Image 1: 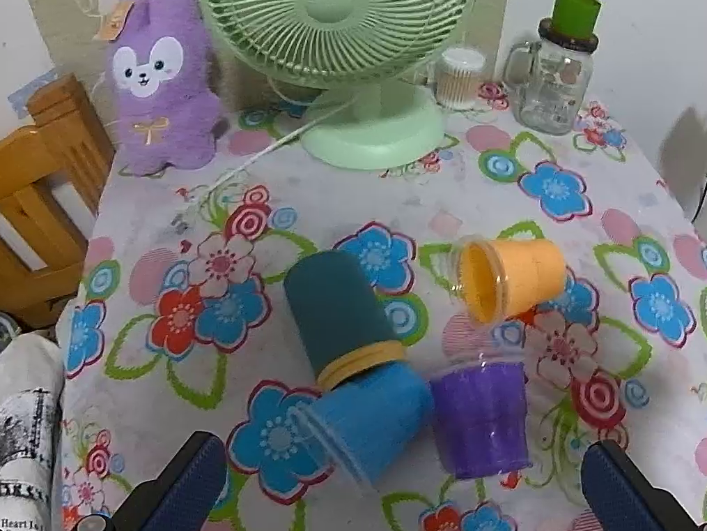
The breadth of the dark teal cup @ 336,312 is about 6.2 centimetres.
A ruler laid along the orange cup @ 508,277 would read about 9.3 centimetres.
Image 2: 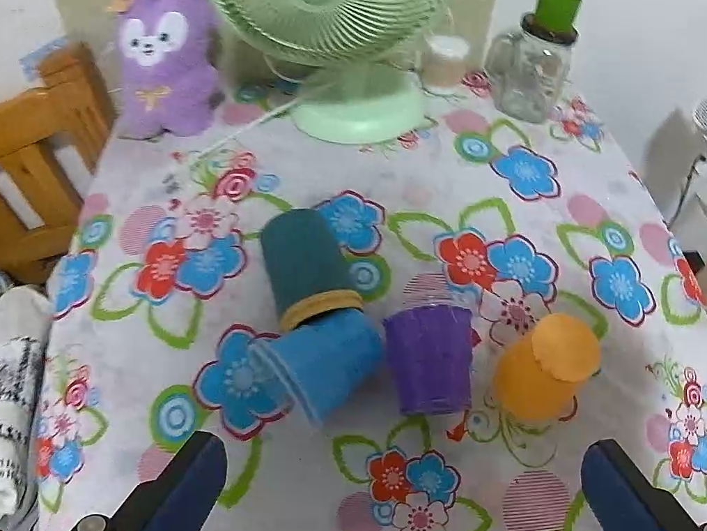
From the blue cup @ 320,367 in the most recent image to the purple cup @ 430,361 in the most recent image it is 7.3 centimetres.
